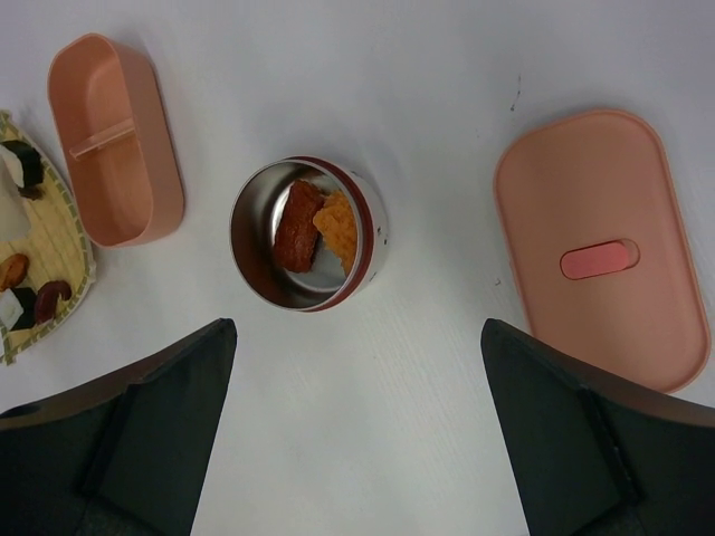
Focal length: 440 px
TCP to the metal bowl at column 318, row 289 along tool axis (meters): 0.144
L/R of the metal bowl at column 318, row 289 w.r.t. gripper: left
